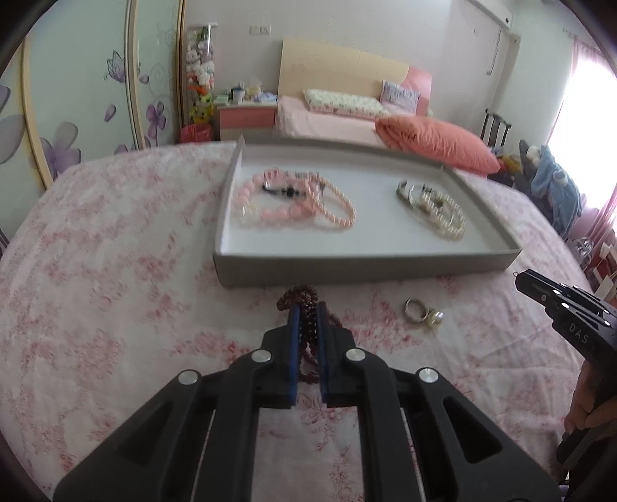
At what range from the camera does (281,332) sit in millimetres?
91

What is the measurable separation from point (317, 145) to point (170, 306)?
0.263 metres

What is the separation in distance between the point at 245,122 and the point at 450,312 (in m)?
1.877

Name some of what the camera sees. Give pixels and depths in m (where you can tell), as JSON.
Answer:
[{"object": "dark red bead bracelet", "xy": [305, 328]}, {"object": "silver bangle", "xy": [436, 207]}, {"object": "pearl ring", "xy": [422, 314]}, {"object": "grey tray", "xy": [347, 267], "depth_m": 0.161}]

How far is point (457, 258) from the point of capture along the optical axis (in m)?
0.175

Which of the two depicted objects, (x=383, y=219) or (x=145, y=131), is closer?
(x=383, y=219)

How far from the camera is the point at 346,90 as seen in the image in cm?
173.8

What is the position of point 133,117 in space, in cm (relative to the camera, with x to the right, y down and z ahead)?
(-101.0, -77.7, 92.9)

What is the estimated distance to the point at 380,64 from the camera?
1568 mm

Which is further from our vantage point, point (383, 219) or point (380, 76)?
point (380, 76)

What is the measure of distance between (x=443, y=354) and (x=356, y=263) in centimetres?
9.9

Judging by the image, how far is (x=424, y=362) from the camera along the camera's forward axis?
0.463 ft

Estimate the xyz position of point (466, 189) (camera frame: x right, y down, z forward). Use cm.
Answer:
(24.1, -9.5, 29.2)

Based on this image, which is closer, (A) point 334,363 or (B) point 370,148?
(A) point 334,363

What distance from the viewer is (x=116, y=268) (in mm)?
154

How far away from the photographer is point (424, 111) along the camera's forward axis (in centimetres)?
189.4

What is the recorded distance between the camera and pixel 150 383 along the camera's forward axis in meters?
0.105

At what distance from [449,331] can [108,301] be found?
0.273 meters
